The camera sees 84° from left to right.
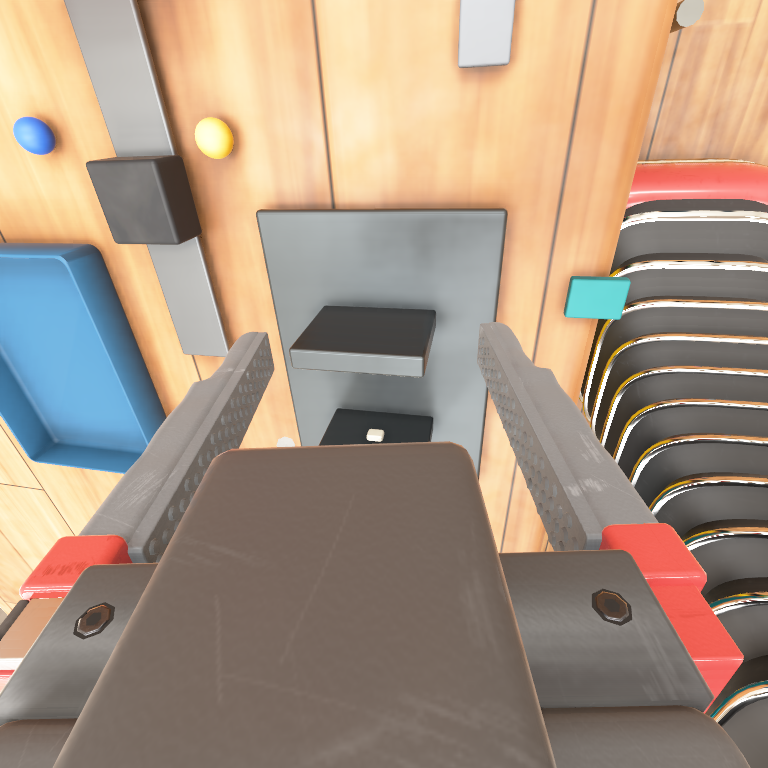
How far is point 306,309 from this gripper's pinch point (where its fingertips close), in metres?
0.154

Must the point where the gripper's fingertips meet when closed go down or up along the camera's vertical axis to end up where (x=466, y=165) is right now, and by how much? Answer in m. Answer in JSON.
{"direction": "up", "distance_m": 0.113}

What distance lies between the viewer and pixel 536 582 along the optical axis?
0.191 ft

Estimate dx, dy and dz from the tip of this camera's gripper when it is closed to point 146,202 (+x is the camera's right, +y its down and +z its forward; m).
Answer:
(-0.144, -0.098, 0.097)

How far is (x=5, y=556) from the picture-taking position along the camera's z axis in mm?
669

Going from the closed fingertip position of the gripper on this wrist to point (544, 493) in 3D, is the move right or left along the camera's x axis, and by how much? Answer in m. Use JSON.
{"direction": "right", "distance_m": 0.041}

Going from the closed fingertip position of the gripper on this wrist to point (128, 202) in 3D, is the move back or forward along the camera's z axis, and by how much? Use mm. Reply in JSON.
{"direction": "forward", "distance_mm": 99}

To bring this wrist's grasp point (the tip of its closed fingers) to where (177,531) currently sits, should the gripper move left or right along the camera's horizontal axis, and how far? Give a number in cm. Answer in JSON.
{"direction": "left", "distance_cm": 1.6}

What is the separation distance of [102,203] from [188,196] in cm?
5.2

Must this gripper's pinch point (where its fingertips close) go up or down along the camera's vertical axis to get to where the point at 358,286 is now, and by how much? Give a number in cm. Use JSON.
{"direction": "up", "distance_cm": 5.2}

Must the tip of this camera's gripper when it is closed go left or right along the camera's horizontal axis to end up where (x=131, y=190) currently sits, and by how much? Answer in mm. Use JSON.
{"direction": "left", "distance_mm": 152}

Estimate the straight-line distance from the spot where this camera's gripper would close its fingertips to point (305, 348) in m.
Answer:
0.090

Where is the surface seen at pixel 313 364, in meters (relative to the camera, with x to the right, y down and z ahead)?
(-0.041, -0.011, 0.250)

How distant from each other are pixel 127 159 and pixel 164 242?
0.049 meters

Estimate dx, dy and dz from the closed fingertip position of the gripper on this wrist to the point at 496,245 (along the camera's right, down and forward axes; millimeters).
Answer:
(72, -69, 90)

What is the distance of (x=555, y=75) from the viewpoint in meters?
0.220

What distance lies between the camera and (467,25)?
8.26 inches

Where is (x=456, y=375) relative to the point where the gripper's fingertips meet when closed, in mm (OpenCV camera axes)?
(57, 8, 145)

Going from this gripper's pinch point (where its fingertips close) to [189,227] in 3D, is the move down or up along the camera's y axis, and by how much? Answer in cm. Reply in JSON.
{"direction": "up", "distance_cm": 9.0}

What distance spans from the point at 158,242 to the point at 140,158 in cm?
4.9
